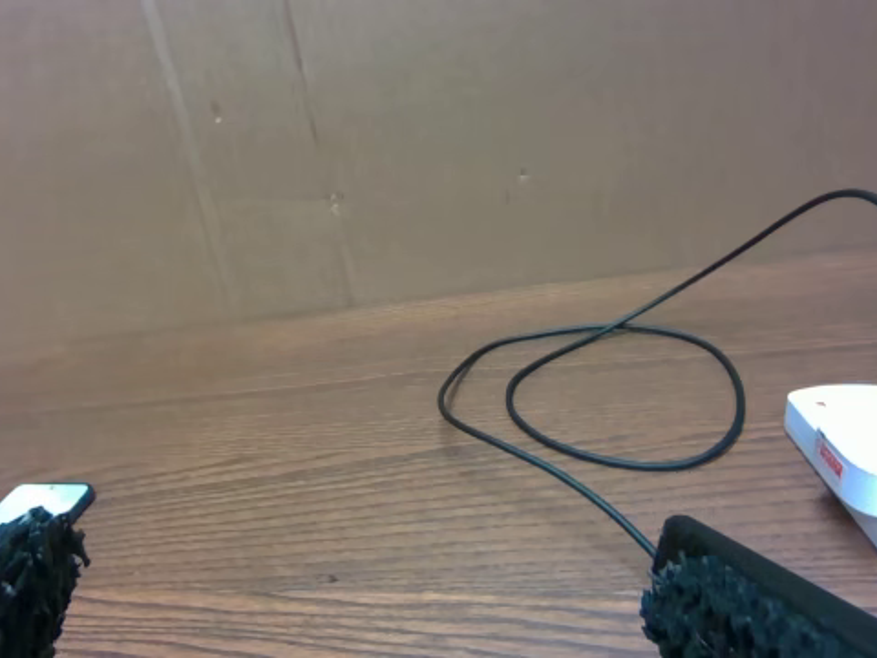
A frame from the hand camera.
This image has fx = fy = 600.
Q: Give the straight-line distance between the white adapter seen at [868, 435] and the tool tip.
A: approx. 0.289 m
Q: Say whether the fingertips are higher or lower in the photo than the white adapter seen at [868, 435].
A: lower
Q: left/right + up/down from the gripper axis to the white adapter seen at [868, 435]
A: 0.228 m to the right and 0.086 m down
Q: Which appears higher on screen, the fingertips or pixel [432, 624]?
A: the fingertips
